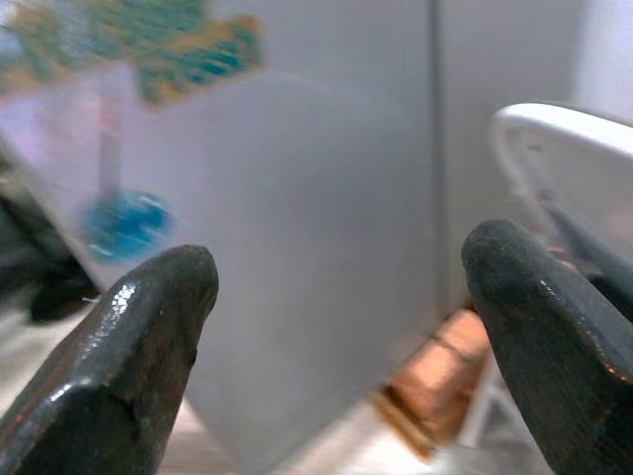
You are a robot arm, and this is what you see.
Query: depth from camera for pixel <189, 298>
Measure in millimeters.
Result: Its depth is about 80 mm.
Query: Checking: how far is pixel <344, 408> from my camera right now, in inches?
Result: About 28.8 in.
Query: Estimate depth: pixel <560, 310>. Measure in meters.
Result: About 0.065 m.
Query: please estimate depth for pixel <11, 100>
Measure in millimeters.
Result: Roughly 272 mm.
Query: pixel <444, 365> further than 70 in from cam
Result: No
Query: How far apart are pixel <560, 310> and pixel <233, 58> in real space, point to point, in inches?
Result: It comes to 13.4 in.
